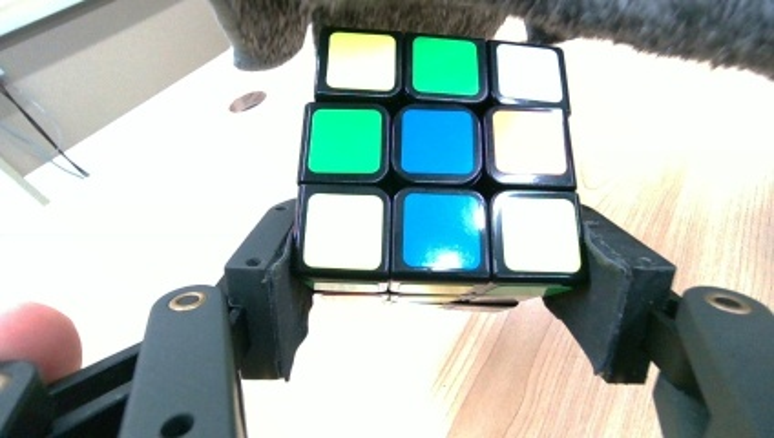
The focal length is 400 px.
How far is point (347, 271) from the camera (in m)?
0.079
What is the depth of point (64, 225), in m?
0.371
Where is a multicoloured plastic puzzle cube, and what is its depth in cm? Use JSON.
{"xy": [439, 219], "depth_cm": 8.1}
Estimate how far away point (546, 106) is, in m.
0.090
